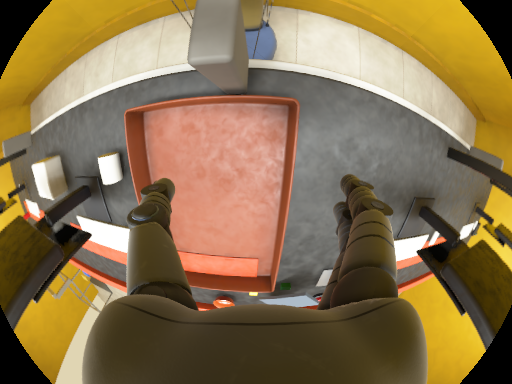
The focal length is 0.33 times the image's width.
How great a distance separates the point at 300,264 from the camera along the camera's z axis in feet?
2.30

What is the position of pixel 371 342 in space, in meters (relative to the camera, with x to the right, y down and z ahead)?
(0.024, 0.031, 0.019)

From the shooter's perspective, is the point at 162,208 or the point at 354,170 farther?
the point at 354,170

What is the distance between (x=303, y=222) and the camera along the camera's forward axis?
601mm

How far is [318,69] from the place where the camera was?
1.406 ft

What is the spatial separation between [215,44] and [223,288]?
782 mm

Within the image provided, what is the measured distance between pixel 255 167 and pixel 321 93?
307mm

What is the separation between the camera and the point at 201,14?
118 millimetres

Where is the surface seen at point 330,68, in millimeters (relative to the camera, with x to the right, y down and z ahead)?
(620, -1028, 1044)

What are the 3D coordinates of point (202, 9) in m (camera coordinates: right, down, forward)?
(-0.067, -0.230, 0.114)

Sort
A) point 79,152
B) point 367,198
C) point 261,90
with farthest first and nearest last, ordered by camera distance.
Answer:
point 79,152 → point 261,90 → point 367,198

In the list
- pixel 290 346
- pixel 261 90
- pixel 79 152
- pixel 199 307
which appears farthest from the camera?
pixel 199 307

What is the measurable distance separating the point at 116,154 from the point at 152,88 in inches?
10.32

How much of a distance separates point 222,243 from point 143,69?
164.2cm

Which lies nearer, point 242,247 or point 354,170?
point 354,170

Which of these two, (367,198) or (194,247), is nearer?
(367,198)

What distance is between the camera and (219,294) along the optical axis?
0.82m

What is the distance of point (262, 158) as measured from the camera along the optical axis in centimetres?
49.7

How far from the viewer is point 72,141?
1.441 feet

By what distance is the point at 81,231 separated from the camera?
1.178ft

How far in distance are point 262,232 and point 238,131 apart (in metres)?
0.36

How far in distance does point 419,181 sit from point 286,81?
2.426 ft

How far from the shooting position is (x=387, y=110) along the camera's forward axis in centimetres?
41.6
